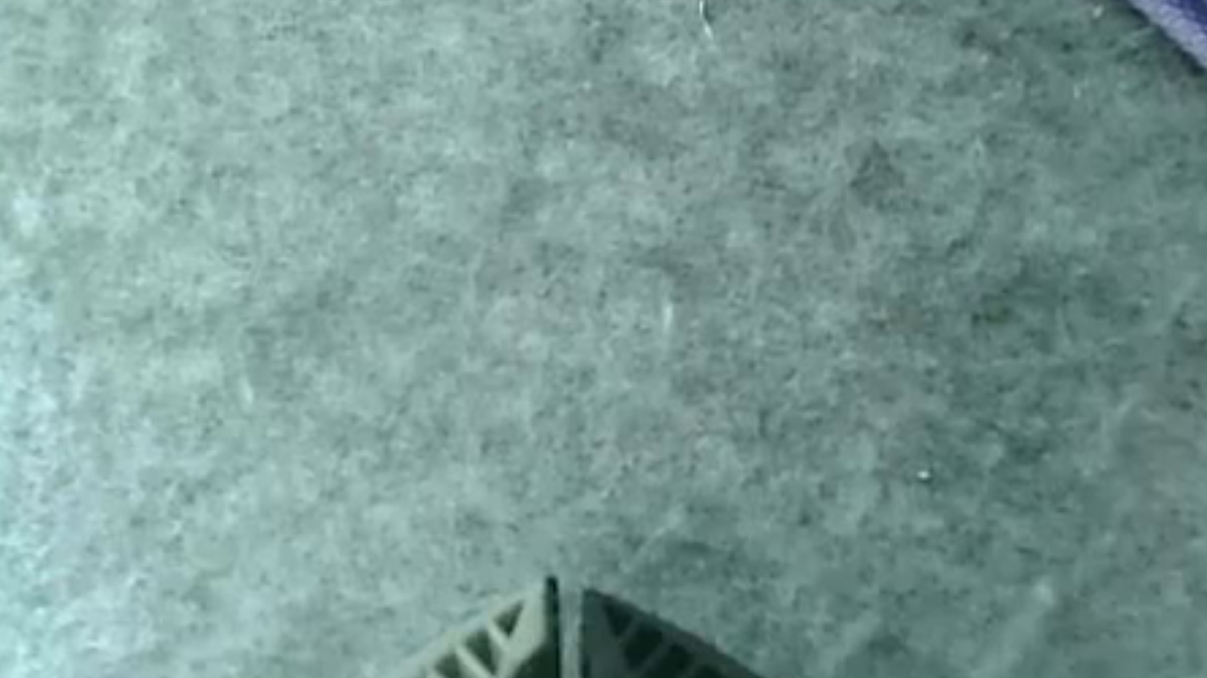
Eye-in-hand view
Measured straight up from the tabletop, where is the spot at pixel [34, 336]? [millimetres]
around 0mm
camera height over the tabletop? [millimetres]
around 152mm
